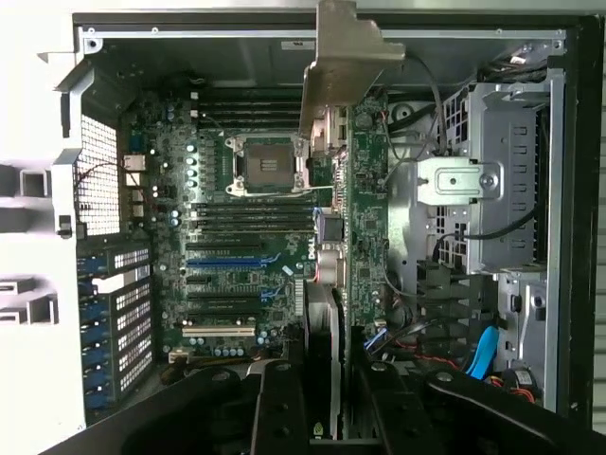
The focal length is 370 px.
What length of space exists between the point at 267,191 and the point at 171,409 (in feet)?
1.223

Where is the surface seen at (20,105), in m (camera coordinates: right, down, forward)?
(-0.348, -0.156, 0.455)

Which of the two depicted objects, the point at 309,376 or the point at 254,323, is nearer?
the point at 309,376

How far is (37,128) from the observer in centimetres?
45.7

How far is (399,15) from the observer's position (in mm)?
298

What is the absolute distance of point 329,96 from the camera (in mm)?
123

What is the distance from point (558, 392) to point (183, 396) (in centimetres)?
35.9

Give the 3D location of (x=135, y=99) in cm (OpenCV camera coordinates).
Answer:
(-19.7, -15.7, 43.8)

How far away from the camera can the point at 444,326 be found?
1.266 ft

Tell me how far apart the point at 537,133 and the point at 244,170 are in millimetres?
316

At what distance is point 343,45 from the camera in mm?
100

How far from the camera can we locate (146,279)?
43.0 cm

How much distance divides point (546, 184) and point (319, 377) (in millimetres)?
360

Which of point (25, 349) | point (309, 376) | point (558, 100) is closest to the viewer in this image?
point (309, 376)

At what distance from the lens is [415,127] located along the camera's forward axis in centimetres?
46.7

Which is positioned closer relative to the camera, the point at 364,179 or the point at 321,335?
the point at 321,335

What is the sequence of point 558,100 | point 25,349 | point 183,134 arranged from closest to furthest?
1. point 558,100
2. point 183,134
3. point 25,349

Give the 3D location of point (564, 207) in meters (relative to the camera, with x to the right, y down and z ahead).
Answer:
(0.221, -0.021, 0.311)

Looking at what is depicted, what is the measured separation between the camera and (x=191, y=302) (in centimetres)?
45.1

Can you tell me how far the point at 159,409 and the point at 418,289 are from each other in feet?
1.200

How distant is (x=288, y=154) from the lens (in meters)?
0.443

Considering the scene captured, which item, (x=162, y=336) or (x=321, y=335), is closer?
(x=321, y=335)

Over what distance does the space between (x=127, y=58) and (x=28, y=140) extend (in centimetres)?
21.8
